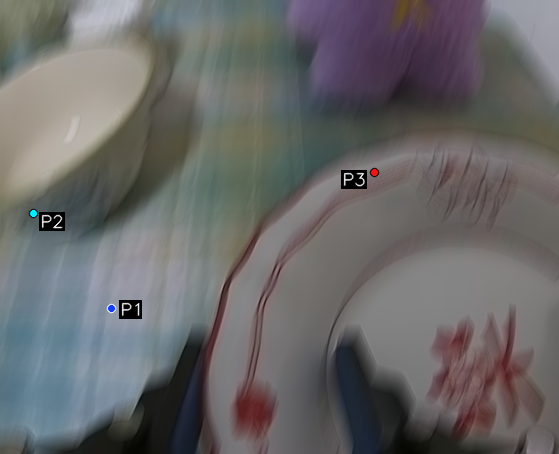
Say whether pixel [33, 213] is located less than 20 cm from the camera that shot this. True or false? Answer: True.
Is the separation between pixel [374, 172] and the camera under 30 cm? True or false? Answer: True.
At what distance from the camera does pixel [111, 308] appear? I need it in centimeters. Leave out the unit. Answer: 17.7
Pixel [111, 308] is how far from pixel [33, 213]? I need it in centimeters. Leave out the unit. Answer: 6.0
